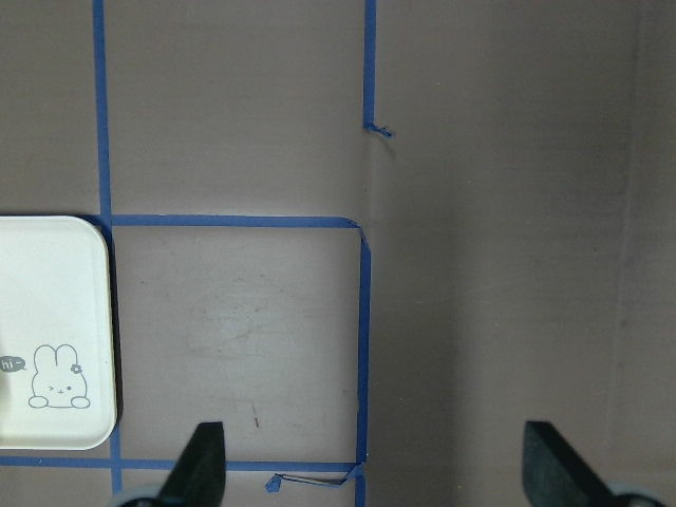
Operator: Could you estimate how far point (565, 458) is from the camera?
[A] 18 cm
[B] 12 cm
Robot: B
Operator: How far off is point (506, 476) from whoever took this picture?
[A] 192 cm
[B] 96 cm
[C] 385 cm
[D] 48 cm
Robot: D
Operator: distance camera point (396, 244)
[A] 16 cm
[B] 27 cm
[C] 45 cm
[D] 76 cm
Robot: C
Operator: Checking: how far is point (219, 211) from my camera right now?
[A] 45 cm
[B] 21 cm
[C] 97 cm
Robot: A
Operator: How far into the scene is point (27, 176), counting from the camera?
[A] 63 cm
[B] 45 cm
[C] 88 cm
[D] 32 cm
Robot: B
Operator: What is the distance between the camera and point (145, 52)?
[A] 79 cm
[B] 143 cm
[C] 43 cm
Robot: C
